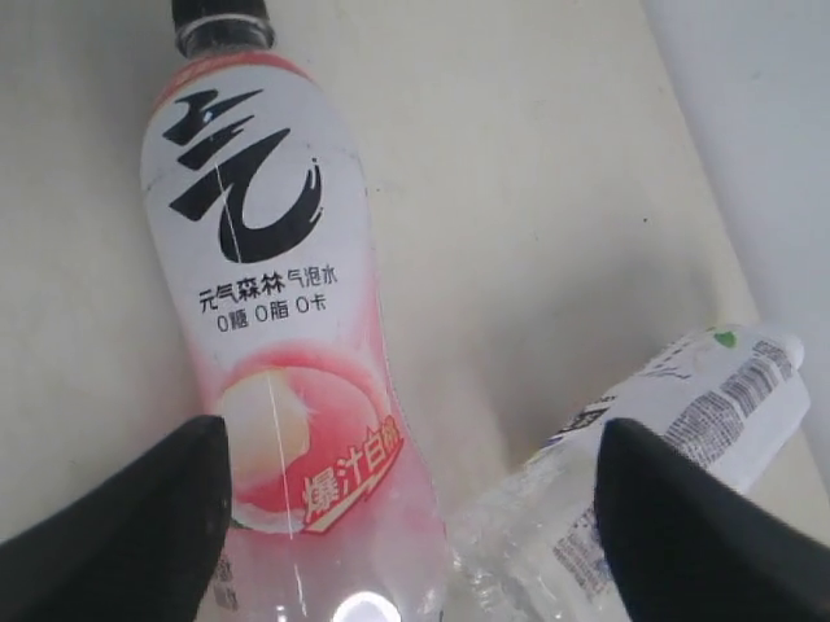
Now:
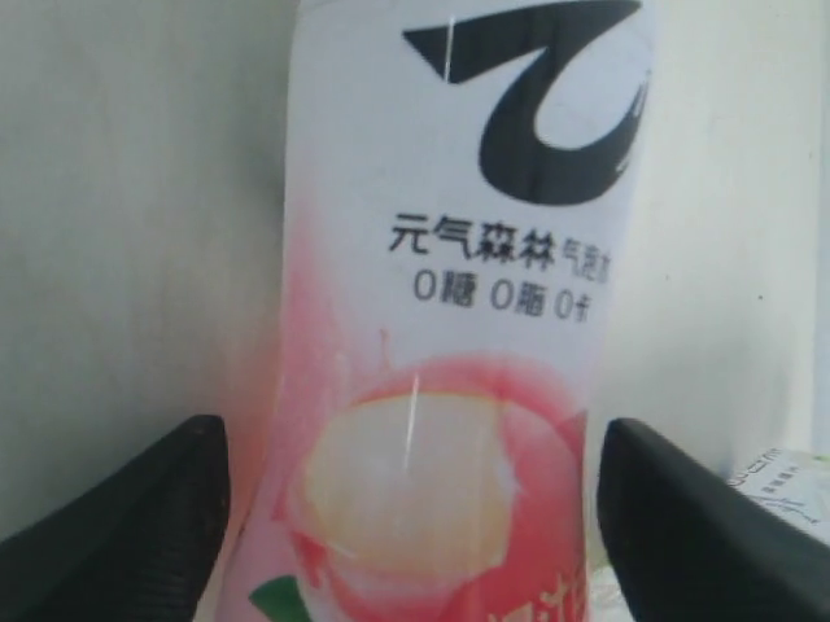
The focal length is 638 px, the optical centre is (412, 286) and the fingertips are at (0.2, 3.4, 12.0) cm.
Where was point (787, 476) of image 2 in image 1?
[678, 351]
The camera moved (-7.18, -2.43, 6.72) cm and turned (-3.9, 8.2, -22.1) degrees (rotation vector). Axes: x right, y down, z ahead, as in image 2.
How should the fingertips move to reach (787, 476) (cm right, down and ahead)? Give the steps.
Same point in image 1: (678, 351)
Lens distortion: small
Without the rotation = (678, 351) rotated by (3.9, -8.2, 22.1) degrees = (543, 380)
Parallax in x = 543 - 787 = -244 px
Pixels from centre = 543 - 412 = 131 px
Depth = (focal length × move right - pixels from centre × move ahead) / parallax = (638 × (-7.18) - 131 × 6.72) / (-244) = (-4580.84 - 880.32) / (-244) = -5461.16 / (-244) = 22.4 cm
Right of the camera ≈ 13.0 cm
Down from the camera ≈ 6.6 cm
Offset = (right, down, depth) - fingertips = (13.0, 6.6, 22.4) - (0.2, 3.4, 12.0) = (12.8, 3.2, 10.4) cm
Would the fingertips close on that exact spot? no
